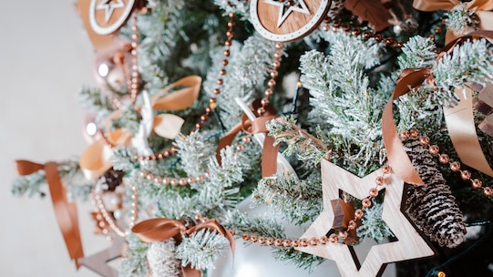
[INFO] the frosted pine cone located at (433, 200) long side: 8.3 cm
[INFO] the frosted pine cone located at (433, 200) breadth: 3.5 cm
[INFO] the white bauble located at (277, 276) ↔ the large wooden star located at (377, 252) distance: 10.8 cm
[INFO] camera depth of the large wooden star located at (377, 252): 61.3 cm
